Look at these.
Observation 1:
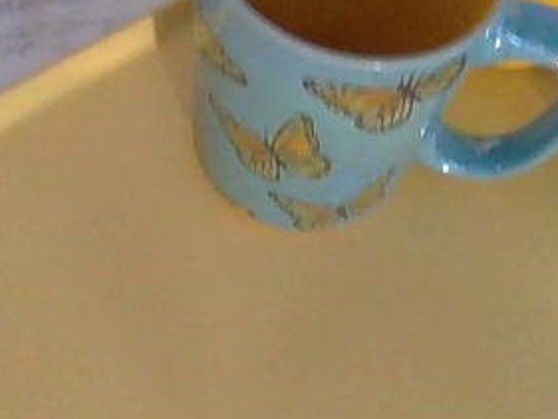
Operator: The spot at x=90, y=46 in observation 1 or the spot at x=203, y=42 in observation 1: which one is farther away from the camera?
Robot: spot at x=90, y=46 in observation 1
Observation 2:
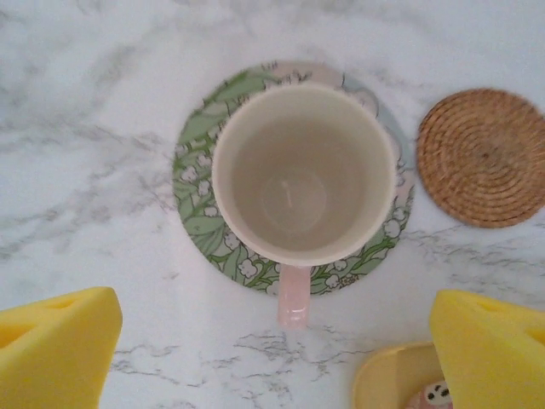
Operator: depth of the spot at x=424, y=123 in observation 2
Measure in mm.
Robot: 253
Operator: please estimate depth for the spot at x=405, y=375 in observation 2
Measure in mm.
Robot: 231
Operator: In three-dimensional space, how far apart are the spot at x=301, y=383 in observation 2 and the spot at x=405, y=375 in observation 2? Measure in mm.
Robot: 73
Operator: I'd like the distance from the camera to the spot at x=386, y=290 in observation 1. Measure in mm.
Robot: 290
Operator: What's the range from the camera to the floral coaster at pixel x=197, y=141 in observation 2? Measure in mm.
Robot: 256
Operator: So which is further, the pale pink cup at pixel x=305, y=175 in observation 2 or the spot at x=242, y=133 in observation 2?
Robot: pale pink cup at pixel x=305, y=175 in observation 2
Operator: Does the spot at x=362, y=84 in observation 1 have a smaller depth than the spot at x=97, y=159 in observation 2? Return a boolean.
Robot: true
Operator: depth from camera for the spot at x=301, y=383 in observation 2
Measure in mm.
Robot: 235
